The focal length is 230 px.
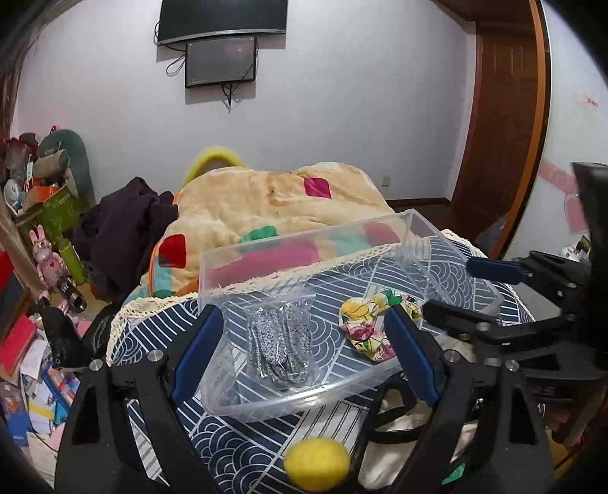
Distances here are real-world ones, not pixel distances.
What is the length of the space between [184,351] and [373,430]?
148mm

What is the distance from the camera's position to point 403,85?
52.21 inches

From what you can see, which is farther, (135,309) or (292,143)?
(292,143)

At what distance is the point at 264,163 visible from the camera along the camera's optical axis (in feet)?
4.693

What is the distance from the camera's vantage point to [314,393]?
0.119 metres

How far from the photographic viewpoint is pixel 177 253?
501 mm

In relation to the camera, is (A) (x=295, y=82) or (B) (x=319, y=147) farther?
(B) (x=319, y=147)

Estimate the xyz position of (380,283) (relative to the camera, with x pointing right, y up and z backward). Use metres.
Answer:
(0.094, -0.046, -0.277)

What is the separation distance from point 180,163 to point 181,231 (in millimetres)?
967

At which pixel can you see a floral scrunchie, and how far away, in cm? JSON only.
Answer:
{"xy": [366, 326], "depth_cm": 20.7}

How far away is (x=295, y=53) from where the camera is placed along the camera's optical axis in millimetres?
1044

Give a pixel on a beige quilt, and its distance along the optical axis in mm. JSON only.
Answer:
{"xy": [273, 201], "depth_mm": 643}

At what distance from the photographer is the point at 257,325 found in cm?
20.7

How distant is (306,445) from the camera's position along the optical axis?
0.121 m

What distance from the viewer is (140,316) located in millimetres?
248

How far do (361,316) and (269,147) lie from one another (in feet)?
4.510

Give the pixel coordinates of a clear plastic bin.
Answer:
(262,399)

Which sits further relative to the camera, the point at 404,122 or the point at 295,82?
the point at 404,122

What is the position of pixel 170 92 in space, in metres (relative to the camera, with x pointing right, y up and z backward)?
(-0.775, 0.883, -0.960)

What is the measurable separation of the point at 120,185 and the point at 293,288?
154.2cm

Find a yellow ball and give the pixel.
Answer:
(317,461)
